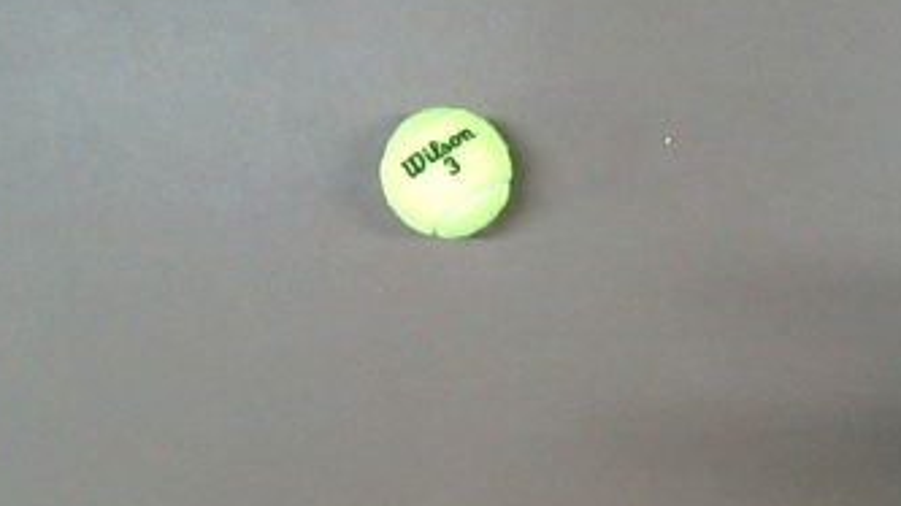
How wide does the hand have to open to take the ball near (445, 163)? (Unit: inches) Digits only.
2.6
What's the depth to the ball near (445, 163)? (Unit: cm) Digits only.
53.0
